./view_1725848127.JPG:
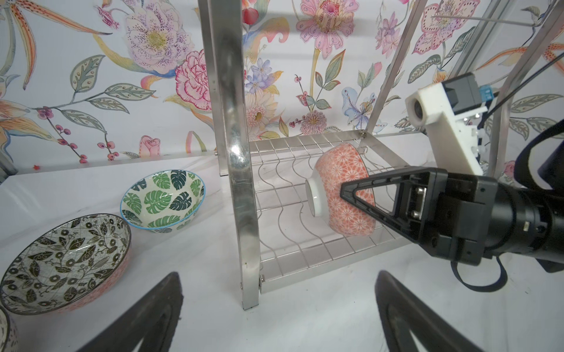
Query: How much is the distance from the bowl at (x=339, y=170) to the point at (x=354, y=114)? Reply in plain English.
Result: Taking depth into account, the bowl at (x=339, y=170) and the point at (x=354, y=114) are 19.9 inches apart.
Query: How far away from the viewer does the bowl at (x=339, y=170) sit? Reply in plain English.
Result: Along the camera's viewing axis, the bowl at (x=339, y=170) is 8.3 inches out.
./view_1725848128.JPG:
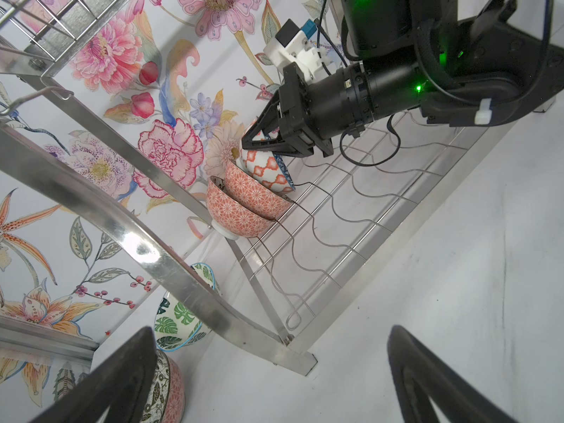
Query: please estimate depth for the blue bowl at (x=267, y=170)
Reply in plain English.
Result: The blue bowl at (x=267, y=170) has a depth from the camera of 12.1 inches.
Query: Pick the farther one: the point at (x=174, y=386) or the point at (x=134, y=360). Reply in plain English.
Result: Of the point at (x=174, y=386) and the point at (x=134, y=360), the one with the larger depth is the point at (x=174, y=386).
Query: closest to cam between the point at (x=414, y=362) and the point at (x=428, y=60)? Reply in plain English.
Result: Of the two, the point at (x=414, y=362) and the point at (x=428, y=60), the one nearest the camera is the point at (x=414, y=362).
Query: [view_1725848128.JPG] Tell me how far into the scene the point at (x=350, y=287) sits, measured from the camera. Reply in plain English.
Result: In camera coordinates, the point at (x=350, y=287) has a depth of 8.7 inches.
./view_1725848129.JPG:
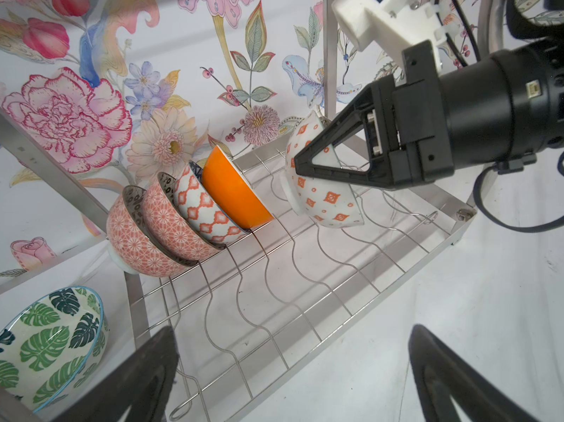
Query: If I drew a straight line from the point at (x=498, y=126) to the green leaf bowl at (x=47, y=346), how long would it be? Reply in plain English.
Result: The point at (x=498, y=126) and the green leaf bowl at (x=47, y=346) sit about 18.6 inches from each other.
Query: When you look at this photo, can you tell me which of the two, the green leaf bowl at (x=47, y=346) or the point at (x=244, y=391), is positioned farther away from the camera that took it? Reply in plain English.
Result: Checking the green leaf bowl at (x=47, y=346) against the point at (x=244, y=391), the farther from the camera turns out to be the green leaf bowl at (x=47, y=346).
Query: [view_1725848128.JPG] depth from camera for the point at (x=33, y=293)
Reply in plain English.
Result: The photo places the point at (x=33, y=293) at a depth of 18.1 inches.
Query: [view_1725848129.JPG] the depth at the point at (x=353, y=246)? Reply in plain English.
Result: The depth of the point at (x=353, y=246) is 12.9 inches.
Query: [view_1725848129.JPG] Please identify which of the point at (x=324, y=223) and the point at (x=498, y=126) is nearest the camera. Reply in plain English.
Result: Weighing the point at (x=324, y=223) against the point at (x=498, y=126) for camera distance, the nearer is the point at (x=498, y=126).
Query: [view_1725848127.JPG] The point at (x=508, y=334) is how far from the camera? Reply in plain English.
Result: Measured from the camera, the point at (x=508, y=334) is 10.4 inches away.
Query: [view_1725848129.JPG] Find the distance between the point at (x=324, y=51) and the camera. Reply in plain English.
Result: The estimated depth of the point at (x=324, y=51) from the camera is 13.6 inches.
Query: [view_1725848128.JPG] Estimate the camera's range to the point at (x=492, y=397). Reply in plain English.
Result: The range from the camera to the point at (x=492, y=397) is 7.2 inches.
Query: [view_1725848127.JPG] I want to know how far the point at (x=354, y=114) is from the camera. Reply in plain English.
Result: The point at (x=354, y=114) sits 25.6 inches from the camera.
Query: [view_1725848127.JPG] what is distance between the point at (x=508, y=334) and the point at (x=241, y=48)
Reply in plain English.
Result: The estimated distance from the point at (x=241, y=48) to the point at (x=508, y=334) is 18.0 inches.
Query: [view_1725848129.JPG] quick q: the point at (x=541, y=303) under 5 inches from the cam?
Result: no
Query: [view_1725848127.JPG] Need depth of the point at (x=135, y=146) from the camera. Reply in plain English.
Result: The distance from the camera to the point at (x=135, y=146) comes out to 18.9 inches.
